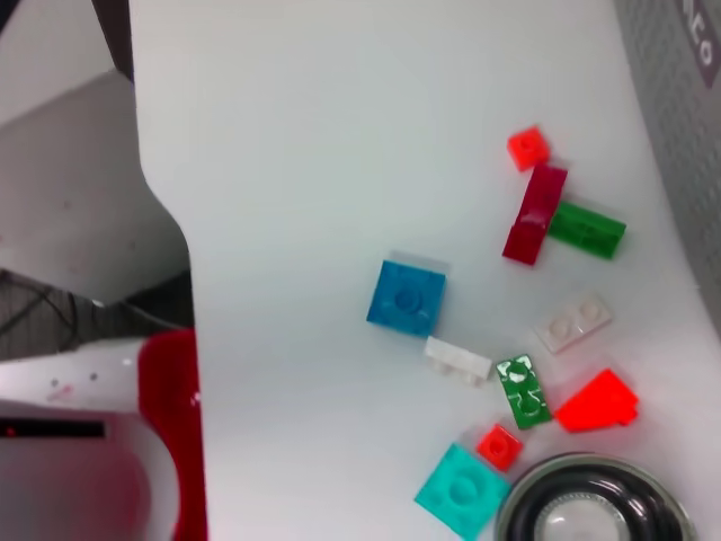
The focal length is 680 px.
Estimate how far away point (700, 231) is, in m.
0.28
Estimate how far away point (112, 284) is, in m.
1.11
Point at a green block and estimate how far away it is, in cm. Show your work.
Location: (522, 388)
Edges: (511, 359), (535, 424)
Span in the image = √((535 − 511)² + (424 − 359)²) = 69 px
True span ≈ 3.0 cm
Distance = focal length × true span ÷ span in the image = 680 × 3.0 ÷ 69 = 29.6 cm
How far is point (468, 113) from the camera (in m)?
0.36
